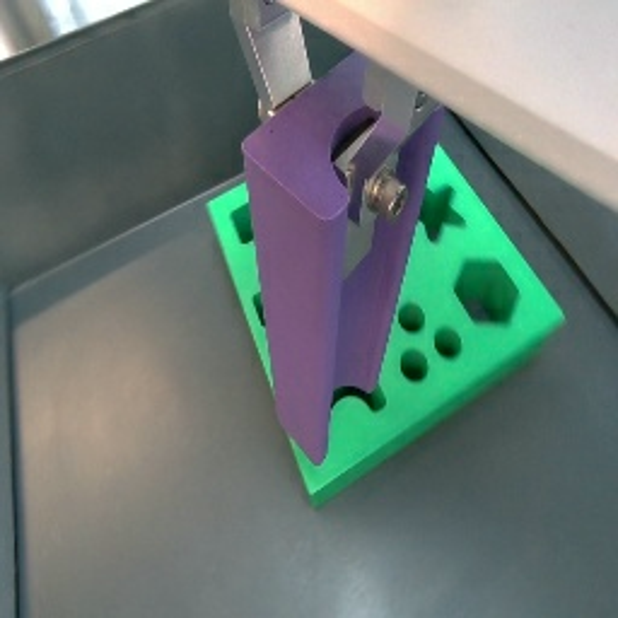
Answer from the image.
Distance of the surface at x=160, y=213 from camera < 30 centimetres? No.
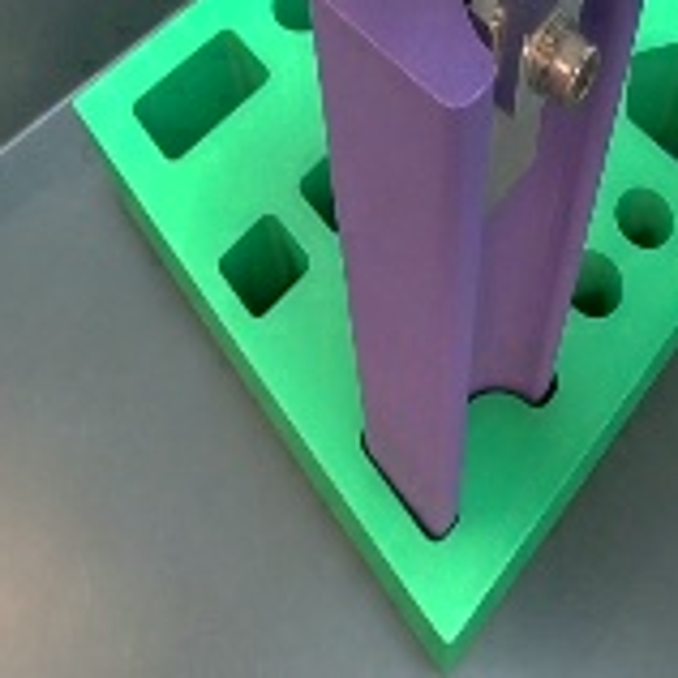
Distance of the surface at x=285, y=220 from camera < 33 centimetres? Yes.
